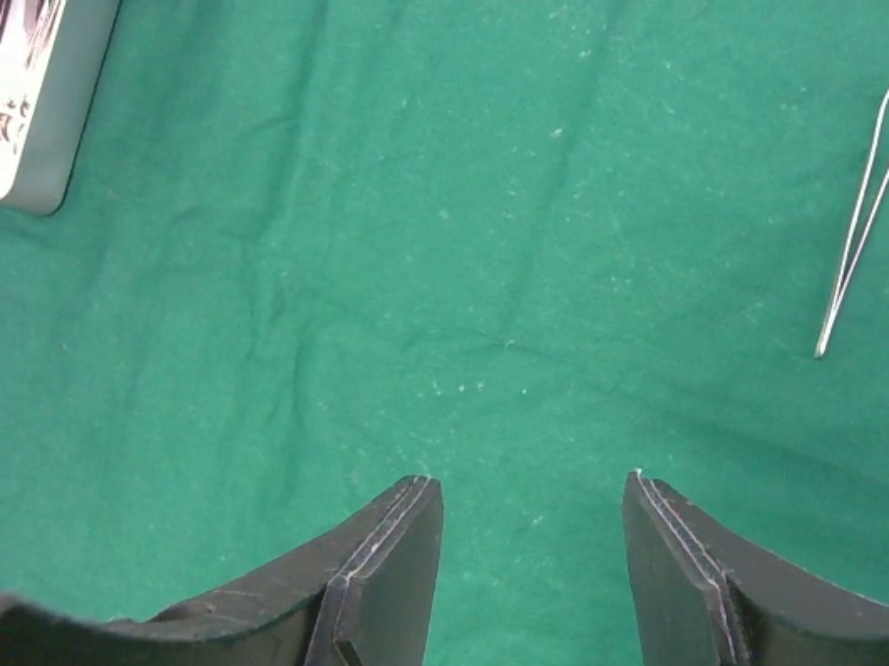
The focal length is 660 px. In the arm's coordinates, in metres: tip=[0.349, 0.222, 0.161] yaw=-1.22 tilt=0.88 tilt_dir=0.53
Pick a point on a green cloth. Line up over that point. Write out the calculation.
Green cloth: at (508, 250)
Where the gripper would land: (598, 437)
Error right in the picture ≈ -0.042 m
Error up in the picture ≈ 0.087 m
Picture right, in the arm's axes = (cos(yaw), sin(yaw)) = (cos(-1.22), sin(-1.22)) = (0.344, -0.939)
Picture up, in the arm's axes = (-sin(yaw), cos(yaw)) = (0.939, 0.344)
Move = error right × picture right + error up × picture up = -0.042 × (0.344, -0.939) + 0.087 × (0.939, 0.344) = (0.067, 0.069) m
New position = tip + move = (0.349, 0.222) + (0.067, 0.069) = (0.416, 0.291) m
Length of the move = √(0.067² + 0.069²) = 0.096 m
Already lined up (within 0.02 m)? 0.096 ≥ 0.02, so no
